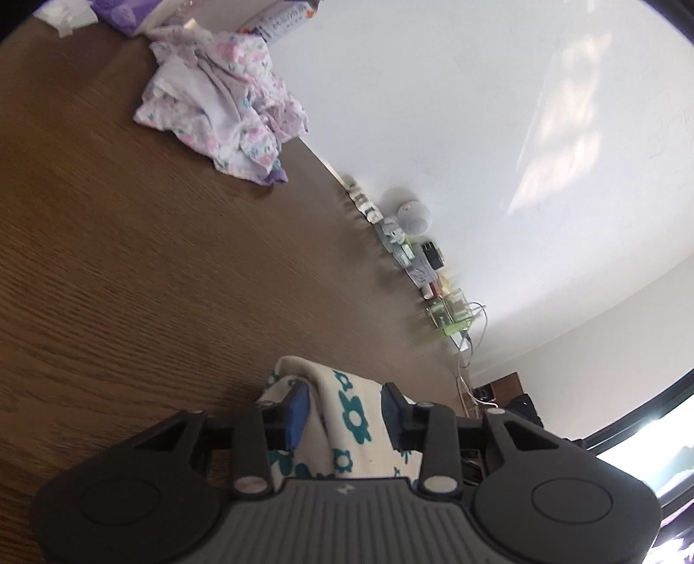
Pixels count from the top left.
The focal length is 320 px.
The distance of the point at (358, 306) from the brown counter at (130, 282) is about 30.4 centimetres.
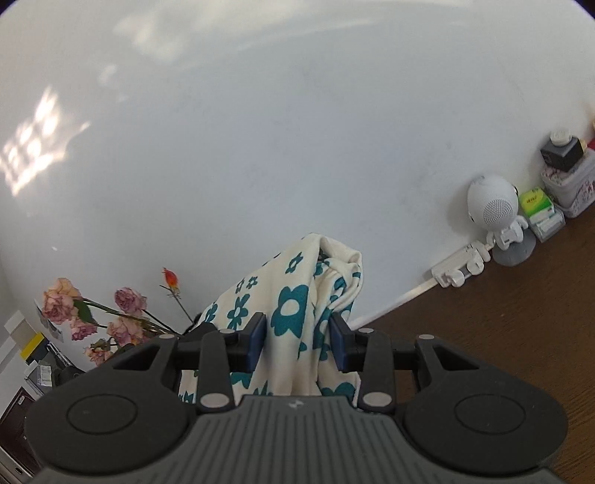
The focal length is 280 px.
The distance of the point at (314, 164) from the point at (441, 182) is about 20.3 centimetres.
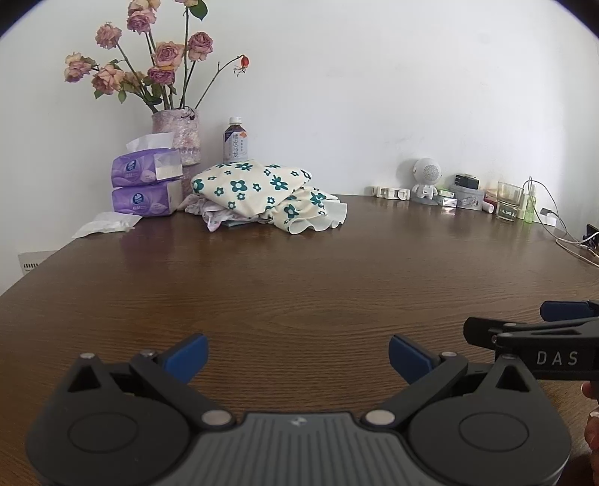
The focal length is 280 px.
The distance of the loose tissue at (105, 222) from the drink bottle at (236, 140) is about 36.9 centimetres.
